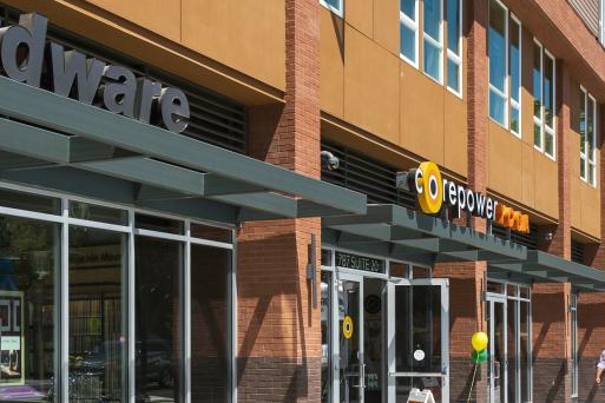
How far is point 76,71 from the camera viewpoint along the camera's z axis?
9944mm

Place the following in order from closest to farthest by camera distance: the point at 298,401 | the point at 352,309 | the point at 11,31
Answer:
the point at 11,31 < the point at 298,401 < the point at 352,309

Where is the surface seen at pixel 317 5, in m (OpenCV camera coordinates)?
(0.20, -2.56, 15.06)

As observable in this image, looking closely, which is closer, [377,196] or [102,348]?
[102,348]

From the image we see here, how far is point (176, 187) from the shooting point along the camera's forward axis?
11.5m

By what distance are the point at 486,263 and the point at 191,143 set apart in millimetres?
12761

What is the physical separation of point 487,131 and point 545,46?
225 inches

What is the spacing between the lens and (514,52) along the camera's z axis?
25.0 m

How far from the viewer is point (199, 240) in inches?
544

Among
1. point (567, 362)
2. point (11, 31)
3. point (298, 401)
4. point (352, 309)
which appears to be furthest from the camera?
point (567, 362)

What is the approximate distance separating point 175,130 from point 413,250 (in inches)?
365

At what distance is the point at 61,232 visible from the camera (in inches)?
449

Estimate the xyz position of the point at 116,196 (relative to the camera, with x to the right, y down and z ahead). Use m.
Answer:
(-1.95, -0.05, 12.13)

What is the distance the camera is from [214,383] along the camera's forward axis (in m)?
14.0

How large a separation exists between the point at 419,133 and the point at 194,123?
6193 mm

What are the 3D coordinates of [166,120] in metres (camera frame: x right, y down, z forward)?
(-1.31, -0.78, 11.22)

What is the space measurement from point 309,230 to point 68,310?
4204 mm

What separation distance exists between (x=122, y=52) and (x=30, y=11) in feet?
5.30

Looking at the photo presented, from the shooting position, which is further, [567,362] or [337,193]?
[567,362]

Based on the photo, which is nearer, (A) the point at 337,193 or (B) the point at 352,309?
(A) the point at 337,193

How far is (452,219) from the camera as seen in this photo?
63.7 ft

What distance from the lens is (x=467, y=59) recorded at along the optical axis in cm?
2158

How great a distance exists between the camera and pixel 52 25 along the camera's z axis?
11078 mm
